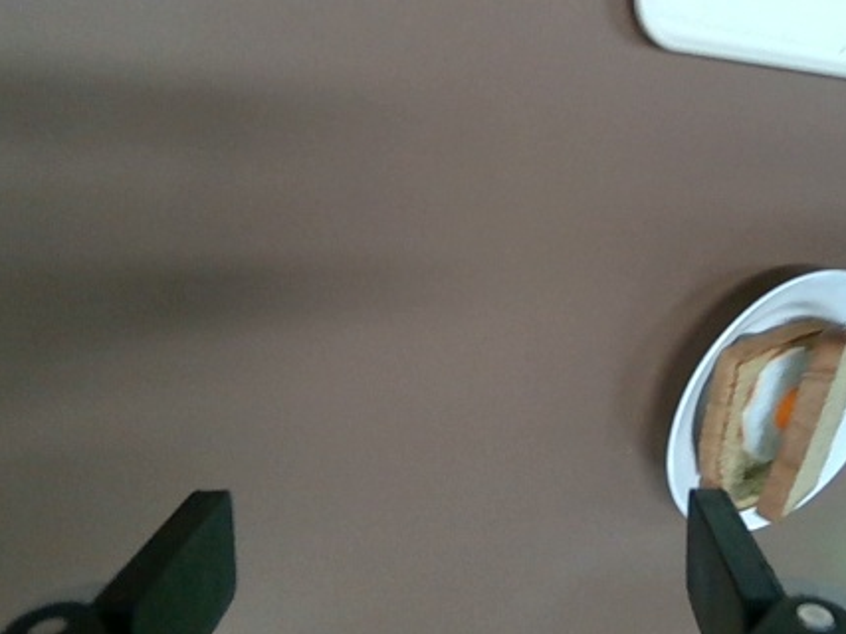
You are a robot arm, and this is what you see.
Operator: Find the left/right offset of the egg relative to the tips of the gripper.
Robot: Right by 19.3 cm
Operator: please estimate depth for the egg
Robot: Approximately 54.9 cm
